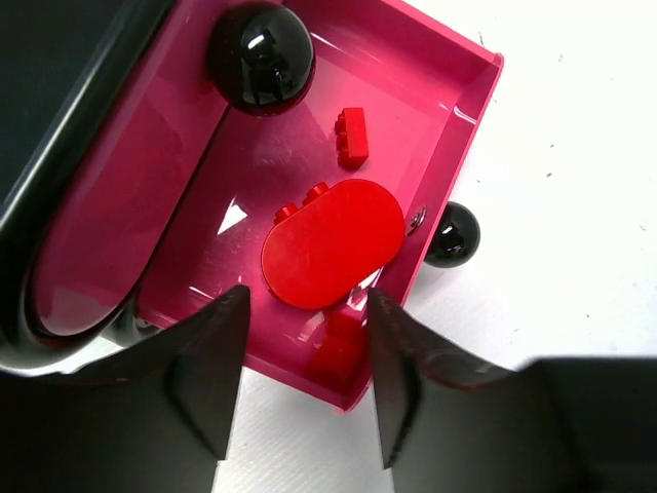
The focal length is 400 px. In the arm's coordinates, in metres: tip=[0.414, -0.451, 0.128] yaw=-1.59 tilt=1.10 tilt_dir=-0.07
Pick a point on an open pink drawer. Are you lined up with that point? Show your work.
Open pink drawer: at (467, 123)
Where the gripper would land if lowered vertically: (305, 298)
Gap right in the picture ≈ 0.071 m
Gap up in the picture ≈ 0.076 m
Picture right, in the arm's axes = (cos(yaw), sin(yaw)) = (cos(-1.59), sin(-1.59)) = (-0.019, -1.000)
Picture up, in the arm's axes = (-sin(yaw), cos(yaw)) = (1.000, -0.019)
Move = gap right · picture right + gap up · picture up = 0.071 · (-0.019, -1.000) + 0.076 · (1.000, -0.019) = (0.075, -0.072) m
Goal = tip + move = (0.414, -0.451) + (0.075, -0.072) = (0.489, -0.523) m
Length of the move = √(0.075² + (-0.072)²) = 0.104 m
Lined up (within 0.02 m)? 0.104 ≥ 0.02, so no
